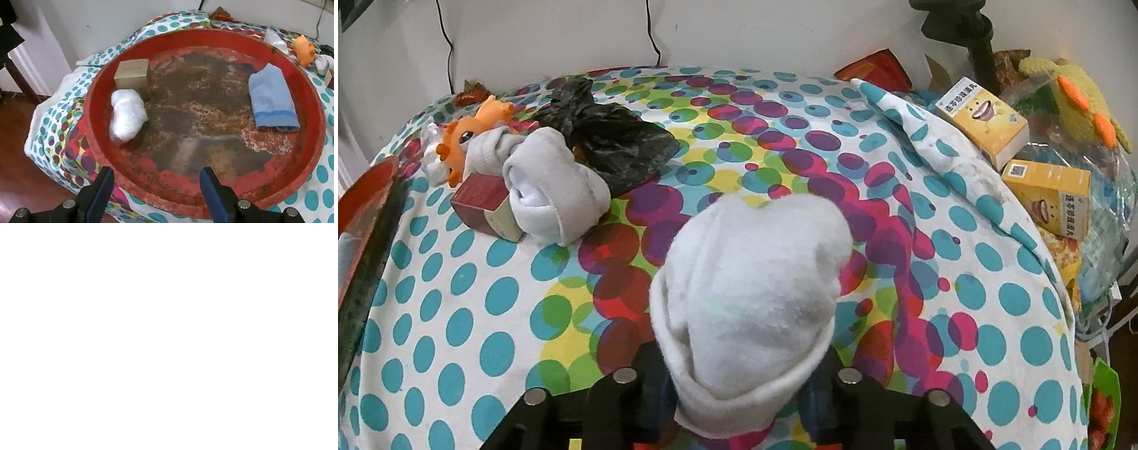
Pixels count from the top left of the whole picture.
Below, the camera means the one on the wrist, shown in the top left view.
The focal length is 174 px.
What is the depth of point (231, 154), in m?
0.18
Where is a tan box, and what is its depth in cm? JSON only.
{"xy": [132, 74], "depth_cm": 22.2}
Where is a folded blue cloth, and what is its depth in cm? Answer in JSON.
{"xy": [272, 100], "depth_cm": 18.0}
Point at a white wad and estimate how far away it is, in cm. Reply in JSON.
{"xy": [128, 117], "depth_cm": 18.8}
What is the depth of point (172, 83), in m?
0.27
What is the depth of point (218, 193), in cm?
8.3
